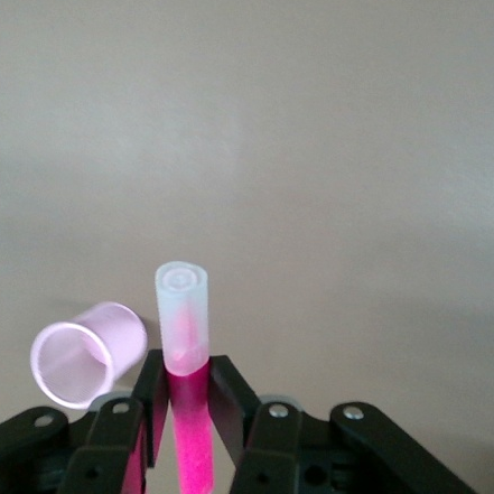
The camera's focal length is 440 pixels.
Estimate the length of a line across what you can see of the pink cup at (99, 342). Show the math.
Actual size ≈ 12.6 cm
Edge pixels: (40, 387), (136, 315)
Size in pixels = sqrt((136 - 40)^2 + (387 - 315)^2) = 120 px
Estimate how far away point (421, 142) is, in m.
0.44
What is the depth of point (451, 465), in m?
0.47
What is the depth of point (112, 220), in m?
0.52
